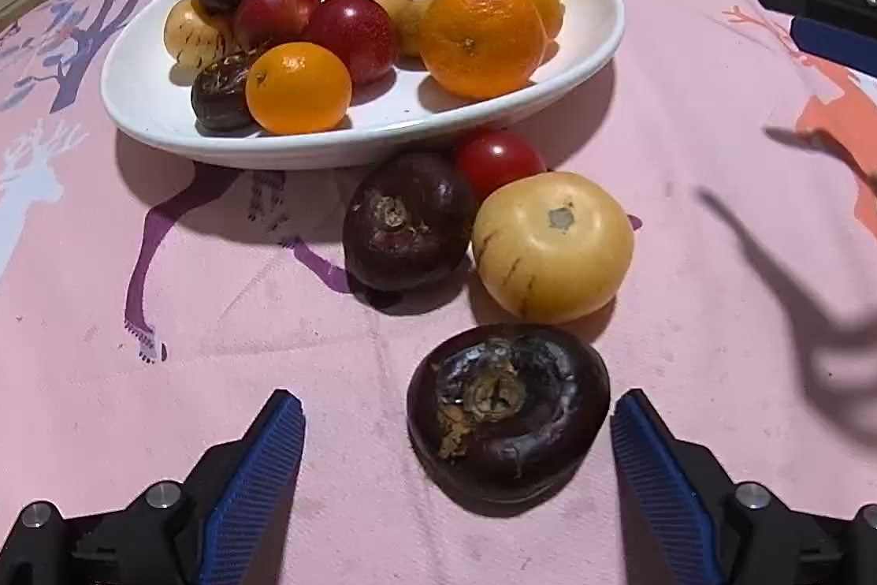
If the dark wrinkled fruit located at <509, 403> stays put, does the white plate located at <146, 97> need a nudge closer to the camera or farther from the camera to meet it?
closer
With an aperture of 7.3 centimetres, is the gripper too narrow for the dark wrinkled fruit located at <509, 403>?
no
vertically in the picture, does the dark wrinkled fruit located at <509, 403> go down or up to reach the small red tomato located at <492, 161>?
up
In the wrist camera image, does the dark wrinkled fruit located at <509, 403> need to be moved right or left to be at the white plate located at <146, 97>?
left
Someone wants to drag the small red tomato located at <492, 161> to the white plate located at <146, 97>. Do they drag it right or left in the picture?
left
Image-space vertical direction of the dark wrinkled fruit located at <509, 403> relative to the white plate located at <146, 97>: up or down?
down
